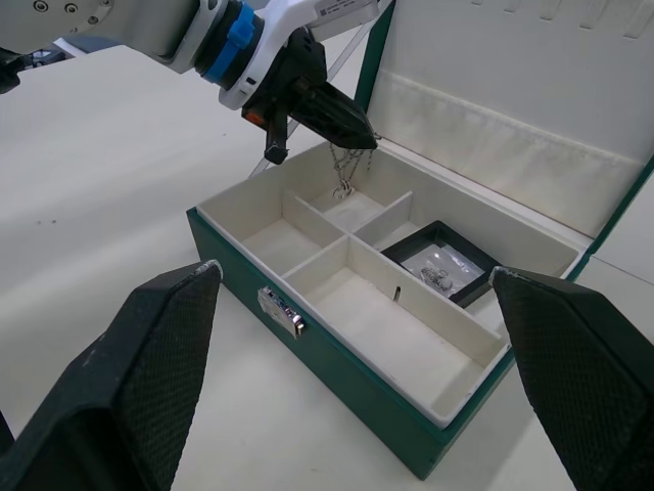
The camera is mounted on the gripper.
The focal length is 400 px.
Question: How far away does the surface at [366, 278] sit from the point where this was shot?
Answer: 31.3 centimetres

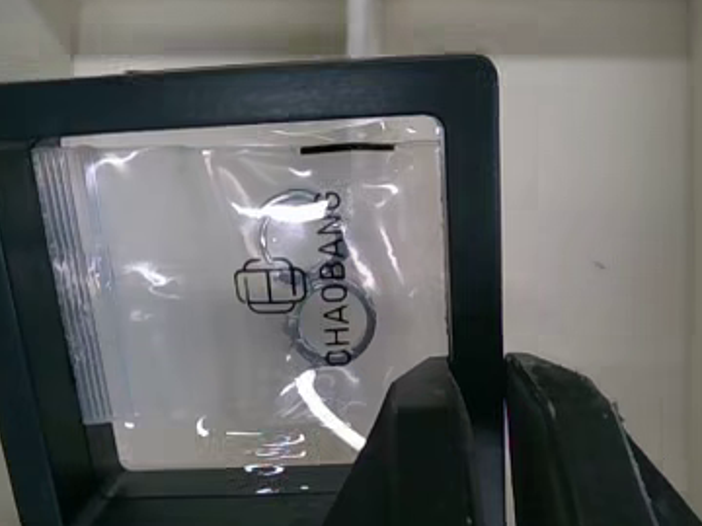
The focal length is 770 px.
Question: How far away does the display case seen at [248, 304] sit from the point where this was shot?
Answer: 10.8 centimetres

